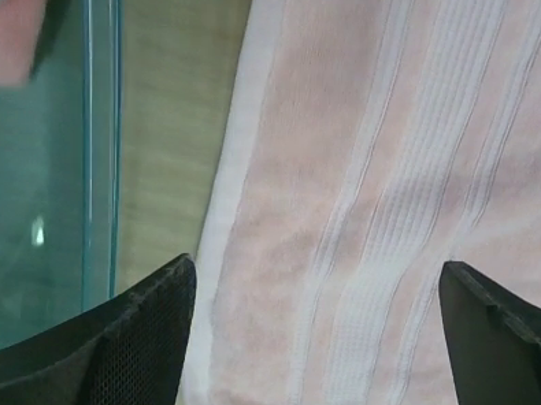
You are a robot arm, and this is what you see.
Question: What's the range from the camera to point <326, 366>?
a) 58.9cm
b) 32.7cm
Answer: b) 32.7cm

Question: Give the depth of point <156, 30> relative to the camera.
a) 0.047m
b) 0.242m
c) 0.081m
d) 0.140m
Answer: b) 0.242m

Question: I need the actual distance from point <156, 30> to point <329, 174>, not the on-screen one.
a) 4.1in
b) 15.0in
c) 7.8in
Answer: a) 4.1in

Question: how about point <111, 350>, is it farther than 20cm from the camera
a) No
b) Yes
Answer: a) No

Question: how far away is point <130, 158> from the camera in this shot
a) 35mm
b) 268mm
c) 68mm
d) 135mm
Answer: b) 268mm

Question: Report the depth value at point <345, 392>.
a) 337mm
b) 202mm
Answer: a) 337mm

